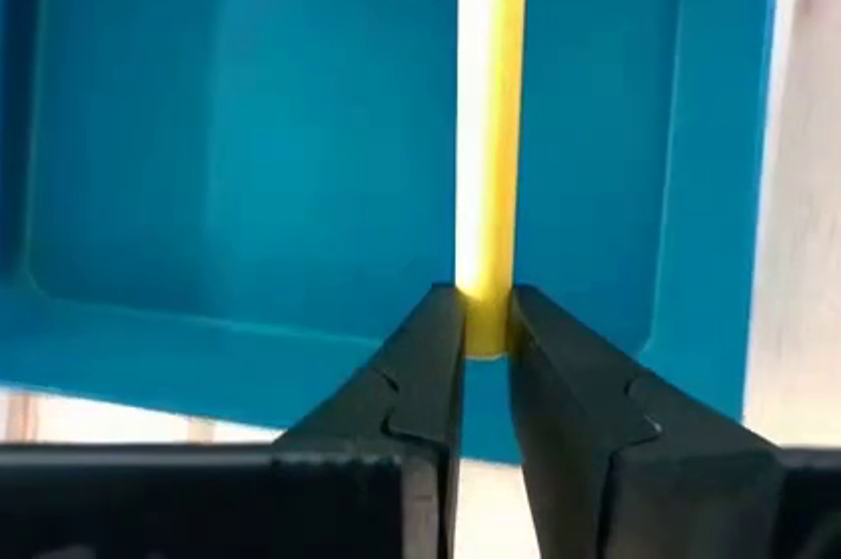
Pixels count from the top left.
Prompt: State whether the blue bin @ (94,100) lies to the right or left of the yellow pencil @ (492,78) as seen in the image.
(1) right (2) left
Response: 2

Prompt: The yellow pencil @ (492,78) is the goal; which way does the blue bin @ (94,100) move relative to the camera: farther or closer?
(1) closer (2) farther
Response: 1

Prompt: Which vertical image direction should the gripper follow to line up with the yellow pencil @ (492,78)?
(1) down (2) up
Response: 2

